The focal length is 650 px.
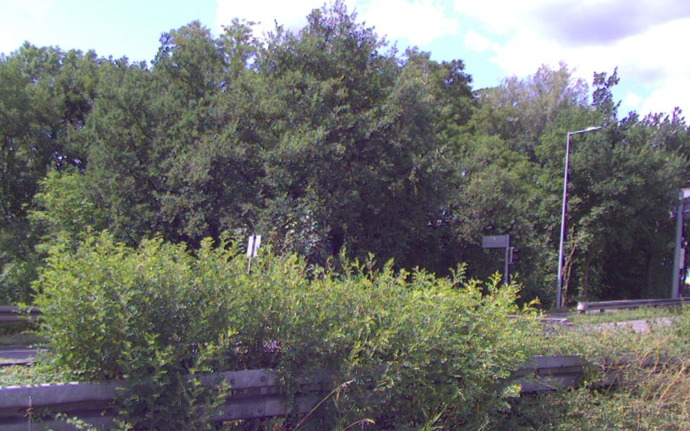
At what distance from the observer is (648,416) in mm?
5834

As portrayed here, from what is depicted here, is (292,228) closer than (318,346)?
No

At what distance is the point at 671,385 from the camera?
6478 millimetres

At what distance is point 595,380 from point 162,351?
4.22 m

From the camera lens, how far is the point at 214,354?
3707mm

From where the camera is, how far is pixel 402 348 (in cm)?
440

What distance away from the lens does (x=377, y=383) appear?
4362mm

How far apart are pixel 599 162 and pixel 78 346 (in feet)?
116

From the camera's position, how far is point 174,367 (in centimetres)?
352

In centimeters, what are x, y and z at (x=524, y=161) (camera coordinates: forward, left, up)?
(4262, -1088, 307)

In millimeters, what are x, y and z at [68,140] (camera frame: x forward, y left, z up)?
(36823, 16144, 4283)

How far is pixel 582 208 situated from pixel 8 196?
1286 inches

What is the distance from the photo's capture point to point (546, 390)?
19.3 feet

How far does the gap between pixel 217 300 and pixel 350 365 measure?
102cm

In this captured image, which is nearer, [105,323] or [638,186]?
[105,323]

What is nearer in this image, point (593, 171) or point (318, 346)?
point (318, 346)

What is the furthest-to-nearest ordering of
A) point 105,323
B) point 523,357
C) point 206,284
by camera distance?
point 523,357
point 206,284
point 105,323

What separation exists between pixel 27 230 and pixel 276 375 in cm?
3268

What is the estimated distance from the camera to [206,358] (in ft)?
11.9

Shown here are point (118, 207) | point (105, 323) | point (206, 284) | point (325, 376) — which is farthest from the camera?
point (118, 207)

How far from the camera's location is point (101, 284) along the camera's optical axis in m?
3.44

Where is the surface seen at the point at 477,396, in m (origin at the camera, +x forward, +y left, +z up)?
(5.10, -1.01, -1.35)

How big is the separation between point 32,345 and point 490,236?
81.1 feet
